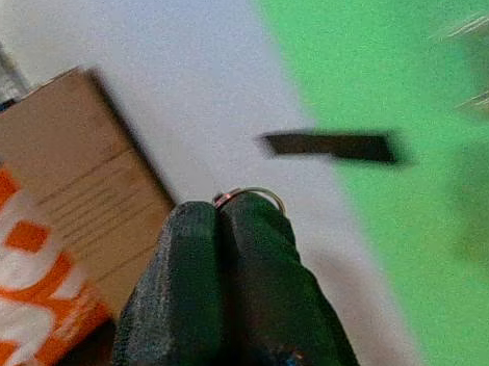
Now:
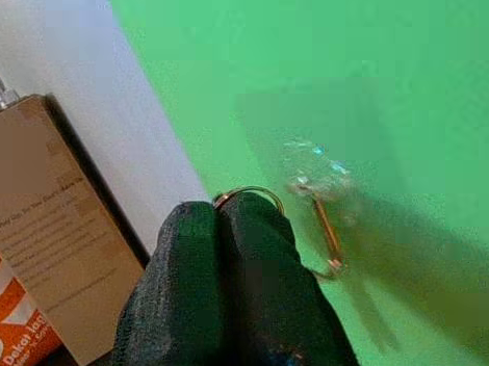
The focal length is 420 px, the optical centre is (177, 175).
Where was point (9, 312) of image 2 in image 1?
[58, 287]
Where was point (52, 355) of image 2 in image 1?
[101, 328]
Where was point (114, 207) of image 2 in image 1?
[158, 177]
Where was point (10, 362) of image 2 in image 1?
[61, 335]
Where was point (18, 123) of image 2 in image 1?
[63, 96]
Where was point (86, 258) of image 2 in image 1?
[133, 228]
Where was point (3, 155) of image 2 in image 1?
[50, 128]
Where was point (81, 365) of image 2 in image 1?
hidden
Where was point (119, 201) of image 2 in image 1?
[164, 169]
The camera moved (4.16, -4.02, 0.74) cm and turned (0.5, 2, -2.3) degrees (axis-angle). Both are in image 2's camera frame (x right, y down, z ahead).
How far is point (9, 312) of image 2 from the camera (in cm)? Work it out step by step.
In image 1: (58, 287)
Lens distortion: small
Without the rotation = (58, 287) rotated by (-0.5, -2, 2.3) degrees = (37, 287)
Disparity in x = 37 - 9 = 28 px
Pixels from centre = 37 - 177 = -140 px
Depth = (focal length · move right - pixels from centre · move ahead) / disparity = (420 · 4.16 - (-140) · 0.74) / 28 = (1747.2 - (-103.6)) / 28 = 1850.8 / 28 = 66.1 cm
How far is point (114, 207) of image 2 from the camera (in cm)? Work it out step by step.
In image 1: (158, 177)
Lens distortion: small
Without the rotation = (158, 177) rotated by (-0.5, -2, 2.3) degrees = (143, 180)
Disparity in x = 143 - 114 = 29 px
Pixels from centre = 143 - 177 = -34 px
Depth = (focal length · move right - pixels from centre · move ahead) / disparity = (420 · 4.16 - (-34) · 0.74) / 29 = (1747.2 - (-25.16)) / 29 = 1772.36 / 29 = 61.1 cm
